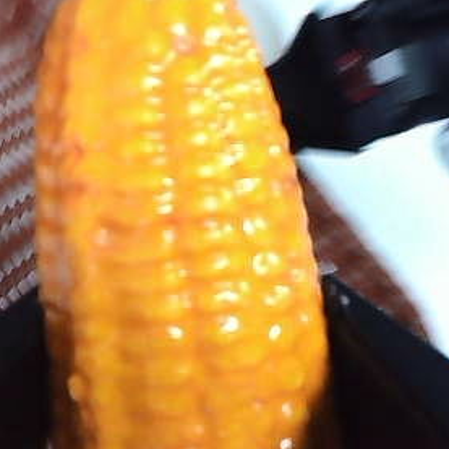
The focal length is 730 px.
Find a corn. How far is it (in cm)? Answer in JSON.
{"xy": [195, 431], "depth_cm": 9.4}
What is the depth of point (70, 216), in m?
0.099
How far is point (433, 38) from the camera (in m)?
0.304
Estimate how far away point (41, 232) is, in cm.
10.7
